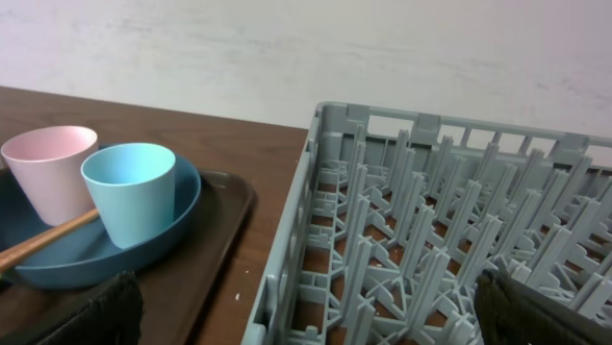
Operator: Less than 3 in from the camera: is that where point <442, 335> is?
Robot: no
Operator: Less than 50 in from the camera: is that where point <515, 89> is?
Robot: yes
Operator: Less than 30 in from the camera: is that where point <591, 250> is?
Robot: yes
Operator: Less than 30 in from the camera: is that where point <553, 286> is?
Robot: yes
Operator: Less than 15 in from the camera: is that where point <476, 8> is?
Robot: no
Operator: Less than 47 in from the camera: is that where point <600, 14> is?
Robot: yes
